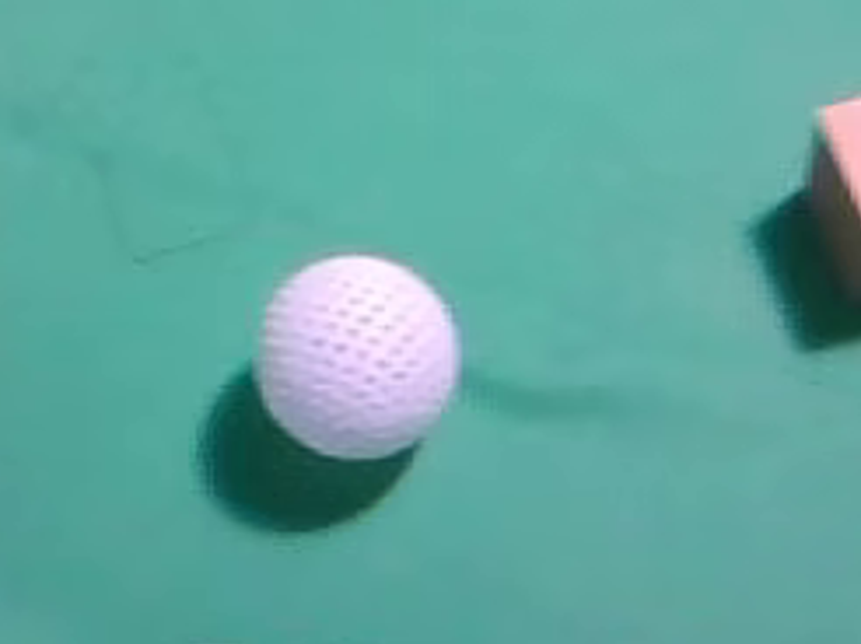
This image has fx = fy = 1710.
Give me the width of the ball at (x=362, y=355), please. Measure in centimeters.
3.9 centimeters.
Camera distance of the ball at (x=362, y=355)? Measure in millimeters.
326 millimeters.
